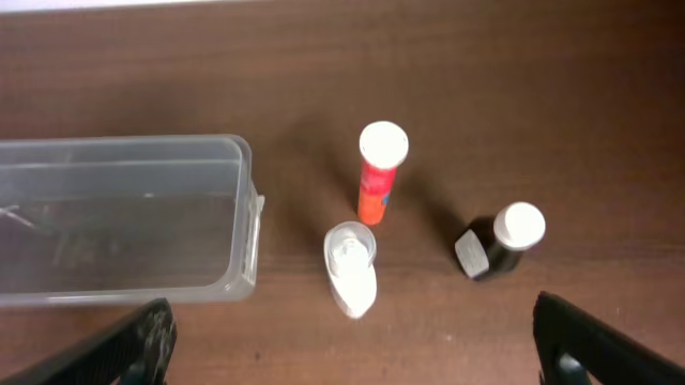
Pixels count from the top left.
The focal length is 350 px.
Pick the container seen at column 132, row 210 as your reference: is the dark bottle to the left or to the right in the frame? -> right
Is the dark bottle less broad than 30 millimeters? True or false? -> false
